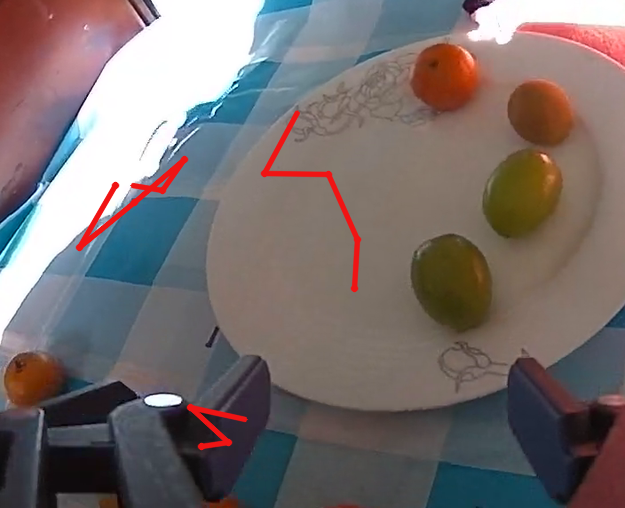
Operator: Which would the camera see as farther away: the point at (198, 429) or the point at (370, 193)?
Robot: Of the point at (198, 429) and the point at (370, 193), the more distant from the viewpoint is the point at (370, 193).
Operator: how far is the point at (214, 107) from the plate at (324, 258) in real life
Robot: A string stretched from the plate at (324, 258) to the point at (214, 107) would measure 168 mm.
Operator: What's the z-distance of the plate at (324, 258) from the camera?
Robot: The z-distance from the camera to the plate at (324, 258) is 283 mm.
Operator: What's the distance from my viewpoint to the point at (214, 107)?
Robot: Relative to the camera, the point at (214, 107) sits at a depth of 406 mm.
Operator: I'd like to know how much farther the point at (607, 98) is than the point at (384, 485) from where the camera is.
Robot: The point at (607, 98) is farther from the camera than the point at (384, 485) by 41 mm.
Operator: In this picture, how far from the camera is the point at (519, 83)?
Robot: The picture puts the point at (519, 83) at a depth of 290 mm.
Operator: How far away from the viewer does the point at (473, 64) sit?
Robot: The depth of the point at (473, 64) is 290 mm.
